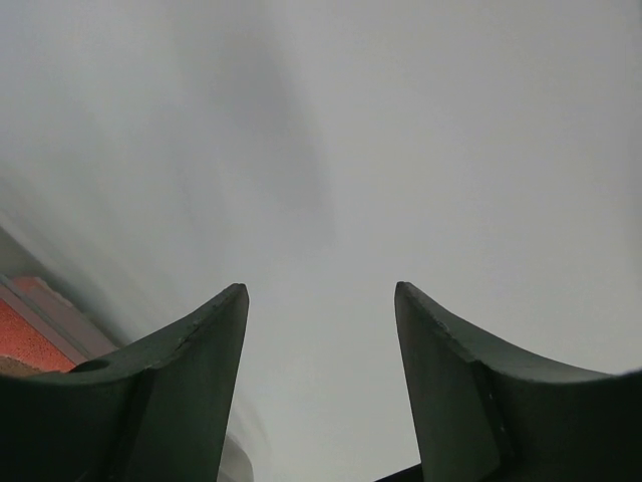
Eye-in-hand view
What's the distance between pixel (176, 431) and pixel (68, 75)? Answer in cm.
30.7
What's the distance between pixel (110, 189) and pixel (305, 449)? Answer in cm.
28.2
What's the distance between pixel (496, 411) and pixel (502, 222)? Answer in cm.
30.6
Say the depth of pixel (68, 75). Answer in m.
0.286
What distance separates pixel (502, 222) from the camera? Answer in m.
0.342
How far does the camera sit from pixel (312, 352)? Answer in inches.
13.6
